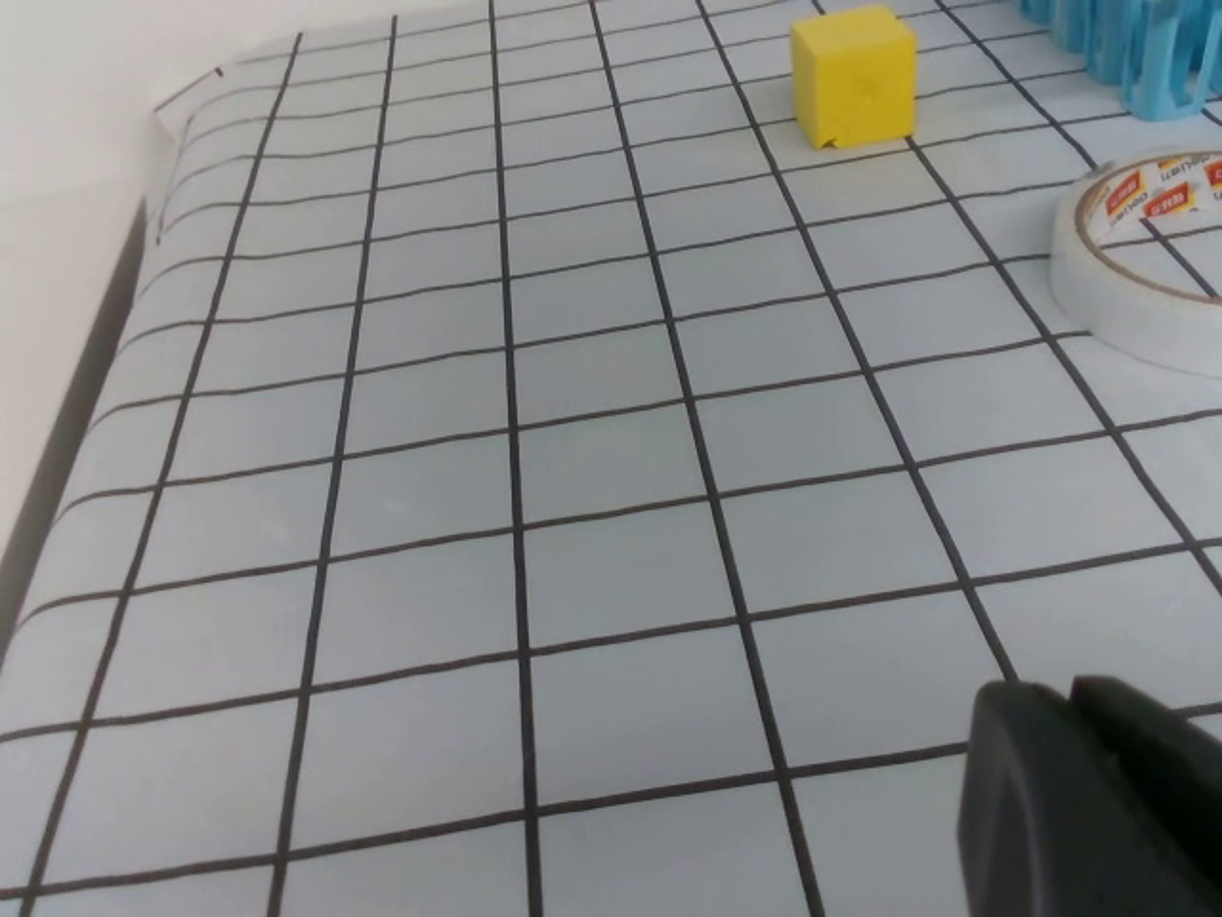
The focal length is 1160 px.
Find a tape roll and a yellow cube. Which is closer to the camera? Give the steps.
Tape roll: at (1169, 325), depth ≈ 32.3 cm
Yellow cube: at (854, 56), depth ≈ 43.2 cm
Depths: 32.3 < 43.2
Answer: tape roll
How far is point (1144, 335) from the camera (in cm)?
32.9
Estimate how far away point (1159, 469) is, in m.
0.298
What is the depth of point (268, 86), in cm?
59.3
